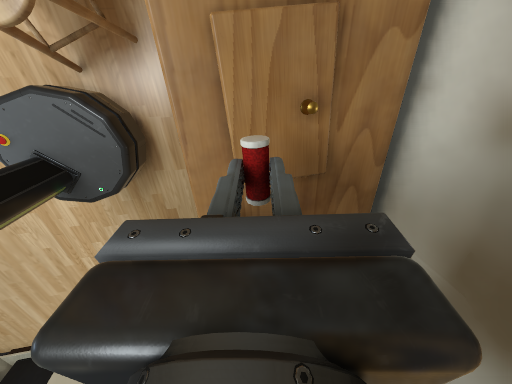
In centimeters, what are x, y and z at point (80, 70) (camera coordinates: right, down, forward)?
(-83.3, -57.7, 88.9)

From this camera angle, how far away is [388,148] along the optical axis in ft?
1.002

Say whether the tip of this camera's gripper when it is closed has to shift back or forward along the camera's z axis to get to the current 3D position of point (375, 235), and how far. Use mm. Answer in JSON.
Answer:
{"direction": "back", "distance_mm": 96}

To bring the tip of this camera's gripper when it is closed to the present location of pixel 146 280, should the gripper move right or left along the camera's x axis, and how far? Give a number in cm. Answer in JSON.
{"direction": "left", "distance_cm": 3.4}

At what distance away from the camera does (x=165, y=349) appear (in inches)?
1.74

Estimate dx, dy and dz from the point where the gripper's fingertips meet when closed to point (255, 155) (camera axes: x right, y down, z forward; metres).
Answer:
(-0.001, -0.007, -0.021)

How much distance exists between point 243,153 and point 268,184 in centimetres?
3.4

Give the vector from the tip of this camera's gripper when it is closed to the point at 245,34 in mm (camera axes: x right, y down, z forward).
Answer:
(-12, -147, 37)

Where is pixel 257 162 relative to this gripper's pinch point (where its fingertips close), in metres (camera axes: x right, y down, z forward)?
(0.000, -0.002, -0.018)

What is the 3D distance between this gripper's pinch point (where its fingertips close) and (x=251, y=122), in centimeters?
10.5

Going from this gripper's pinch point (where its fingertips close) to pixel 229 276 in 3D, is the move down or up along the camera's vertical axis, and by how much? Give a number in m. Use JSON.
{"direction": "down", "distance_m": 0.046}

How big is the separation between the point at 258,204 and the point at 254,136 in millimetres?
57

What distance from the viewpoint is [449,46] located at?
0.224m

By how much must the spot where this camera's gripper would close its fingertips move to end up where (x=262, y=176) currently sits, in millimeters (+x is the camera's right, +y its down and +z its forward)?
(5, 8, -11)

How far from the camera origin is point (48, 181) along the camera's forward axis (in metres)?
0.749

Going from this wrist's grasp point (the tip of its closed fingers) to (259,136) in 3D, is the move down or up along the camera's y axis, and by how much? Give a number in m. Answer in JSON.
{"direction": "up", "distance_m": 0.024}

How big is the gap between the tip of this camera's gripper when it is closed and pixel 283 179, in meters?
0.044

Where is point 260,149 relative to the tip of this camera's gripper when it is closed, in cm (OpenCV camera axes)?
(0.3, -1.1, -2.2)

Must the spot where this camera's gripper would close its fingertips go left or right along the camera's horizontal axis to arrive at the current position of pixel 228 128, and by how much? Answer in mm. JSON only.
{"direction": "left", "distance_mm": 38}

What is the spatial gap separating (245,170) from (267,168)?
0.018 m
